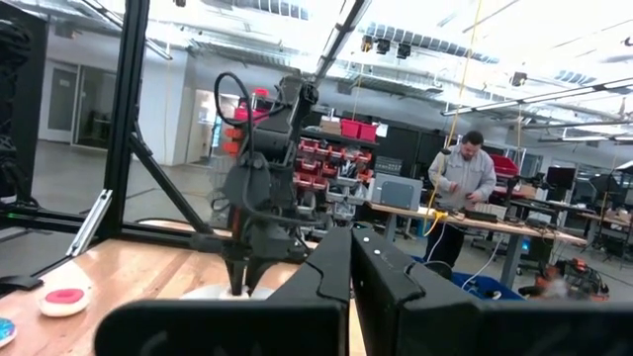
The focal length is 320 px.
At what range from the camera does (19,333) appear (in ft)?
1.178

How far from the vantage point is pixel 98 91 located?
14.151 ft

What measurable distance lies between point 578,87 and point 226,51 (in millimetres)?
4915

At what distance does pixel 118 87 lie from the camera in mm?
643

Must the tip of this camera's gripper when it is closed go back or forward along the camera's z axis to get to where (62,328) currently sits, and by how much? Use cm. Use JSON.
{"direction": "forward", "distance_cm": 26.9}

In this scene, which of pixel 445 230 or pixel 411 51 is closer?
pixel 445 230

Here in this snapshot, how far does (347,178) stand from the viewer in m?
2.451

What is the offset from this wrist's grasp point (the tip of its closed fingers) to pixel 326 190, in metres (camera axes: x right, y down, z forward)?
(0.055, 0.062, 2.318)

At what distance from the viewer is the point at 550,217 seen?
3.321 meters

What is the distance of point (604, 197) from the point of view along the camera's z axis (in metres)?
3.763

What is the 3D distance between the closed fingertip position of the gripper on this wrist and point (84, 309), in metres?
0.479

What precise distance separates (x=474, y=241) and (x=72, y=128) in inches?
217.85

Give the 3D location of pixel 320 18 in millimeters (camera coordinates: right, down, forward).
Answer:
(32, -1909, 3732)

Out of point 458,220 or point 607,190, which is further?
point 607,190

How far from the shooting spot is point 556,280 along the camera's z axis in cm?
247.9

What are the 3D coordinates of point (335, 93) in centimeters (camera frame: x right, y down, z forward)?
(26.7, -131.9, 484.8)

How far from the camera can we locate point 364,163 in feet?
8.198

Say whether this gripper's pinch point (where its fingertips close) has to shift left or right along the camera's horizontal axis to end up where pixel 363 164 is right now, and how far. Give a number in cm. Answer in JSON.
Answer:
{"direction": "right", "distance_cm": 34.5}

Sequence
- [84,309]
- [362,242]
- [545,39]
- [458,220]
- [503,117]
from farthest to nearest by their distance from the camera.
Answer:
[503,117] → [545,39] → [458,220] → [84,309] → [362,242]

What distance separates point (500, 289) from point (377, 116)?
3.032 meters

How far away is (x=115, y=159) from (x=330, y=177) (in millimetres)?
1880

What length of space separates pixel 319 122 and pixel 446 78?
2.966m

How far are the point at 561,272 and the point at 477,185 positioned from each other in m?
0.973

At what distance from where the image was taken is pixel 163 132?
461.4cm

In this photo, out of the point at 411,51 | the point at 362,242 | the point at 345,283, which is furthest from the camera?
the point at 411,51

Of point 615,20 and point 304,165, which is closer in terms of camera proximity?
point 304,165

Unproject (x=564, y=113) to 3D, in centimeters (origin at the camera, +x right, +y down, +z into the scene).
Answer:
(381.4, -103.3, 486.5)
